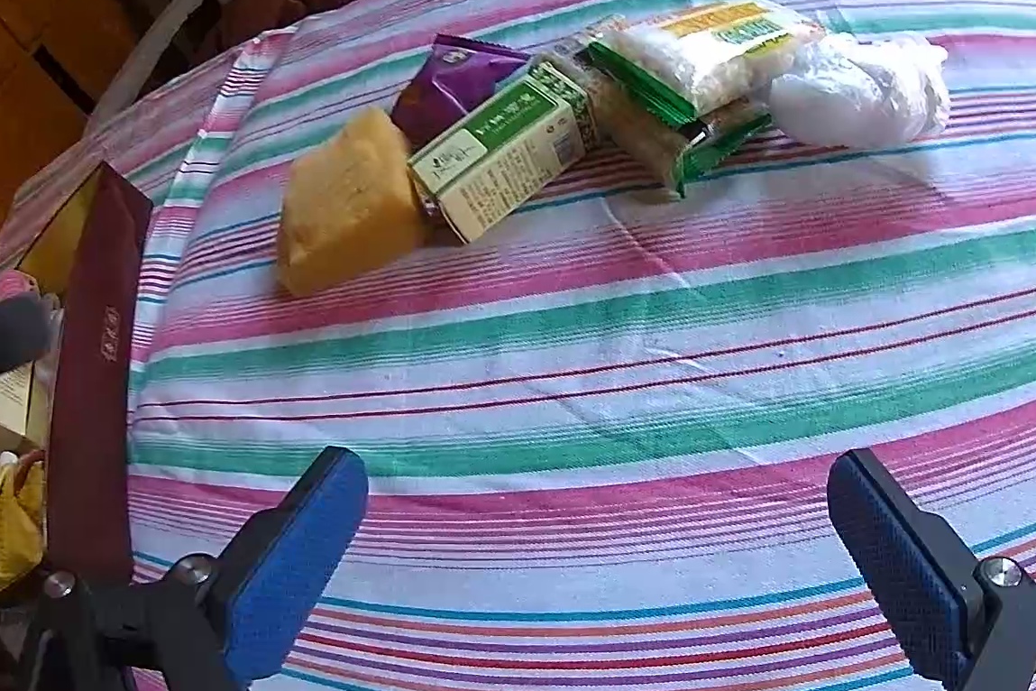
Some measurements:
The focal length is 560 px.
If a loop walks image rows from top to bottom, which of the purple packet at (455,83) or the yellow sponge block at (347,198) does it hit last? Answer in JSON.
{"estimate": "the yellow sponge block"}
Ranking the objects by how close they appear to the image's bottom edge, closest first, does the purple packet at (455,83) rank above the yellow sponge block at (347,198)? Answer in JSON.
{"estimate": "no"}
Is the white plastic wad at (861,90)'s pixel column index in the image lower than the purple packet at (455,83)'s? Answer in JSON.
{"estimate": "no"}
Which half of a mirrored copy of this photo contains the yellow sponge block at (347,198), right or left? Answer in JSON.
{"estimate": "right"}
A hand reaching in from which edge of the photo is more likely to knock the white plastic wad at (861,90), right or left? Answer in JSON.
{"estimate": "right"}
